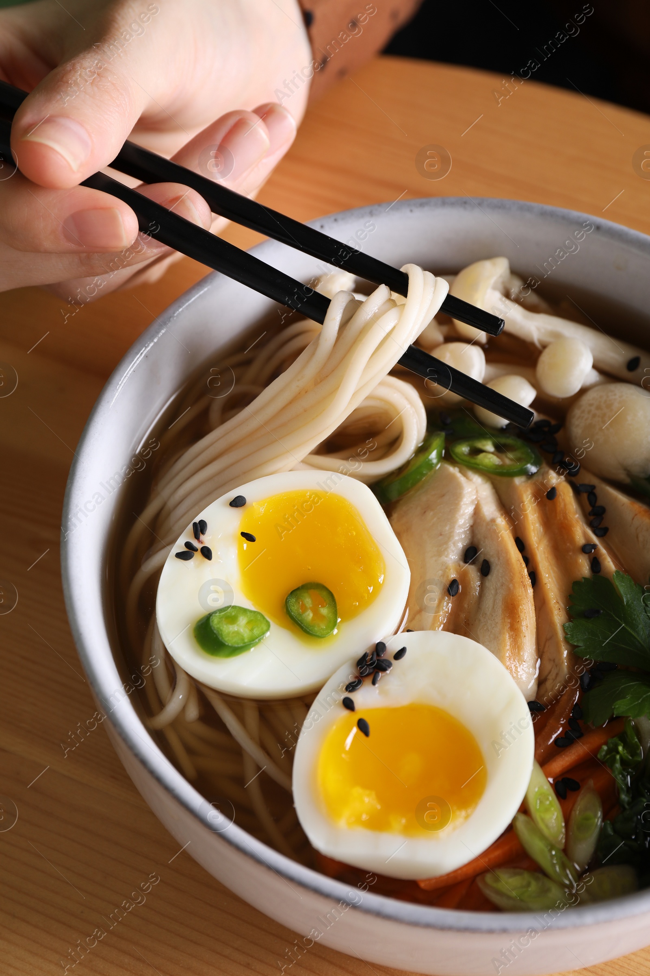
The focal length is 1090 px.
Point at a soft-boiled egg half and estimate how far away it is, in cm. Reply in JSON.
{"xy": [281, 584], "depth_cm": 22.4}
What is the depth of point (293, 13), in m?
0.304
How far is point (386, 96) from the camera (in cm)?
31.3
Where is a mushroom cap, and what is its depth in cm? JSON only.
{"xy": [479, 289], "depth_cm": 25.8}
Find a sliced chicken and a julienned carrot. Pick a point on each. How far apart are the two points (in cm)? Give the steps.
Sliced chicken: at (551, 564), depth ≈ 23.8 cm
Julienned carrot: at (479, 863), depth ≈ 20.0 cm
Gap across the image ≈ 5.6 cm
Depth gap = 23.8 − 20.0 = 3.8 cm
Straight-line distance = √(gap across the image² + depth gap²) = √(5.6² + 3.8²) = 6.8 cm
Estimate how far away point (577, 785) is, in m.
0.211
